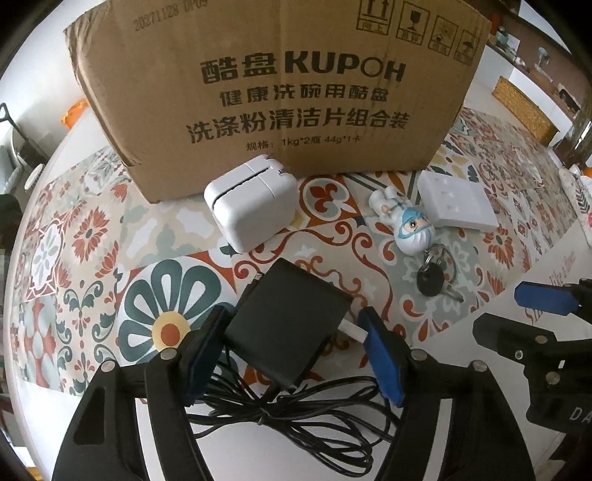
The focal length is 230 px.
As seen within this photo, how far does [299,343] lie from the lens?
0.302 feet

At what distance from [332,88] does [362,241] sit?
3.71 inches

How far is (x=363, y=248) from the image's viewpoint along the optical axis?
0.14 metres

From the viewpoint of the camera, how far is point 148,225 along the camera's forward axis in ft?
0.48

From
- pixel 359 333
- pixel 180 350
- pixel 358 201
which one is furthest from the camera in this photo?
pixel 358 201

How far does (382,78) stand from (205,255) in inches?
5.81

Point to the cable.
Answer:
(296,414)

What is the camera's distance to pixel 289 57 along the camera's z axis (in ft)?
0.25

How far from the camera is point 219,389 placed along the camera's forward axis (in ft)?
0.32

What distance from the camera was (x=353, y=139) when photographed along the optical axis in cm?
12.9

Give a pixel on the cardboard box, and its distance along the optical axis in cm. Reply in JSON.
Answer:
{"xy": [281, 85], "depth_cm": 8.9}

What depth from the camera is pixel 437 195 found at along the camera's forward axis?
0.468ft

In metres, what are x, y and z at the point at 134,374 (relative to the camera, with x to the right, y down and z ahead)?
(-0.060, 0.047, 0.061)

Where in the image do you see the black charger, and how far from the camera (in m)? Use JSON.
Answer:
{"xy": [287, 326], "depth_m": 0.095}

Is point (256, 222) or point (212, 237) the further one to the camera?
point (212, 237)

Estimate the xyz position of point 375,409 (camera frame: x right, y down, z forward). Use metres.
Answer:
(0.042, 0.081, 0.090)

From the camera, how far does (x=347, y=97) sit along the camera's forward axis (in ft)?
0.33

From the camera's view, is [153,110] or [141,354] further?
[141,354]

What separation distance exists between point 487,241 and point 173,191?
0.26 meters

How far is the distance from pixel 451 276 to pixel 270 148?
148 mm
